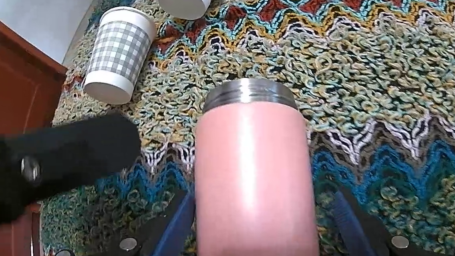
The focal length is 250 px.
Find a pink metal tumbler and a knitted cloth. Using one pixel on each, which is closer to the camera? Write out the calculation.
Pink metal tumbler: at (257, 242), depth ≈ 9.4 cm
Knitted cloth: at (426, 90), depth ≈ 14.9 cm
Compare the depths: 9.4 < 14.9
Answer: pink metal tumbler
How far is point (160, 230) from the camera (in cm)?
8.0
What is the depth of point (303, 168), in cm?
11.7
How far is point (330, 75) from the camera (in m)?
0.175
